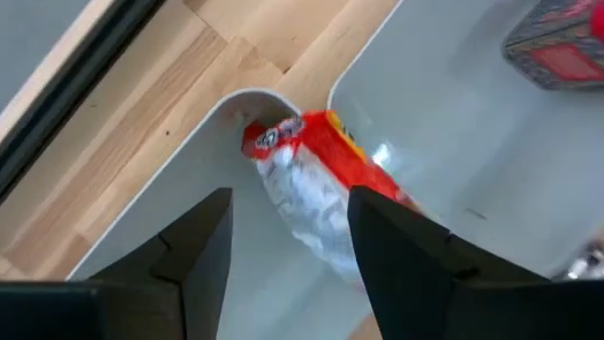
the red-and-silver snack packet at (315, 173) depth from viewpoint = 13.5 centimeters
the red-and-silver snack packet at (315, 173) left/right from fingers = 1.0 centimeters right
